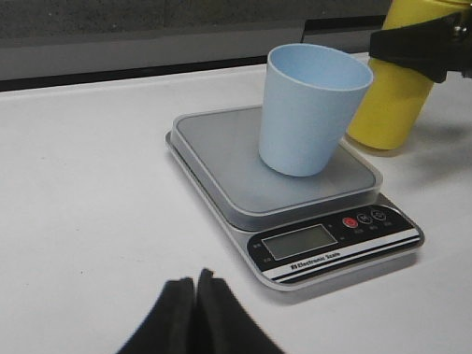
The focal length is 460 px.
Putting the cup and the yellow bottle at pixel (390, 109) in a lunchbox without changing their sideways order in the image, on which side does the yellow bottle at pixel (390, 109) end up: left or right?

Right.

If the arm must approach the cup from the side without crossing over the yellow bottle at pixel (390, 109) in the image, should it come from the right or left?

Left.

